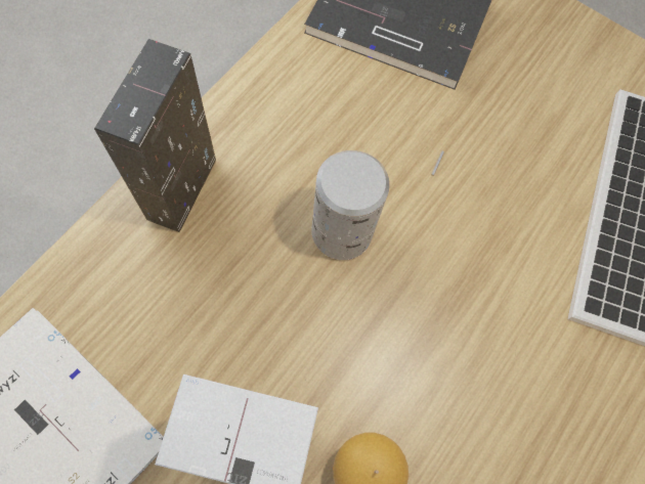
the book at <398, 18> vs the can at <348, 204> depth delta ... 21.5 cm.
the box at <160, 134> camera range ... 48.2 cm.
depth of the point at <170, 221> ... 59.2 cm.
the point at <351, 159> camera range ... 52.0 cm.
estimated depth of the point at <347, 232> ... 53.9 cm.
less depth (the point at <253, 121> vs the point at <406, 445>) ... The point at <406, 445>.
range to the point at <362, 349> ... 57.9 cm.
the point at <618, 293> z distance from camera ... 59.8 cm.
